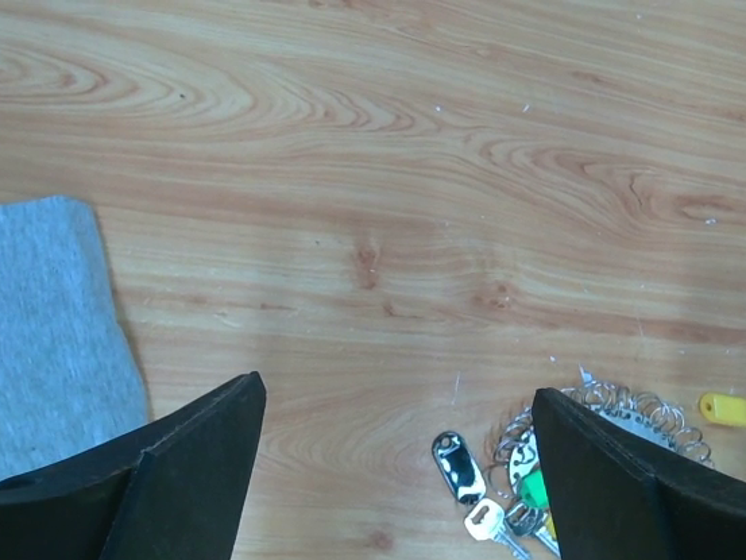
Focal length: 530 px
Facing the same way as the lens, would the yellow key @ (721, 408) be off to your right or left?
right
Splitting the photo into two halves along a vertical line through the gripper, is the yellow key @ (721, 408) missing from the left or right part?
left
